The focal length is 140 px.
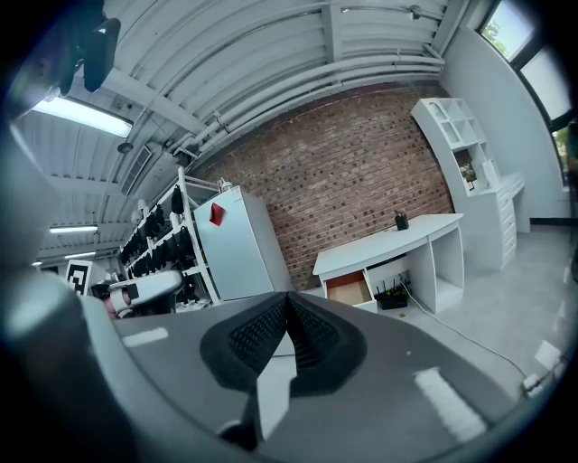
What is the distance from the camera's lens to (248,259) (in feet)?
3.22

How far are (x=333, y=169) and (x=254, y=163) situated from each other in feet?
3.22

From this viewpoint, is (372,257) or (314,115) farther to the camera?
(314,115)

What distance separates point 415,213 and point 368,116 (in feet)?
4.15

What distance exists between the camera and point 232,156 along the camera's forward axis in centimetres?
170.8

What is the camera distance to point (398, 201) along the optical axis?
1.23 meters

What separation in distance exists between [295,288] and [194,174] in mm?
2318

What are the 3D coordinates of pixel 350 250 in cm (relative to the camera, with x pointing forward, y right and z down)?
(109.0, 51.4, 20.7)

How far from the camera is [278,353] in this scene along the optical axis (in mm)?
956

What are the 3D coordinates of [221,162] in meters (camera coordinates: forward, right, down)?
(1.759, -0.993, -0.931)

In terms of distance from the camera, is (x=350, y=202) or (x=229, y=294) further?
(x=350, y=202)

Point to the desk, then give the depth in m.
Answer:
(387, 243), 0.867 m

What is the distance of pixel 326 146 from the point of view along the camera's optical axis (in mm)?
1396

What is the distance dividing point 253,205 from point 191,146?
60.28 inches

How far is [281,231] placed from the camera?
5.152 feet

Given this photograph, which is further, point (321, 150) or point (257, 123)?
point (257, 123)

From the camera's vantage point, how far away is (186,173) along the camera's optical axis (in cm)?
190.6

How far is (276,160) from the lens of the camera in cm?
154.9
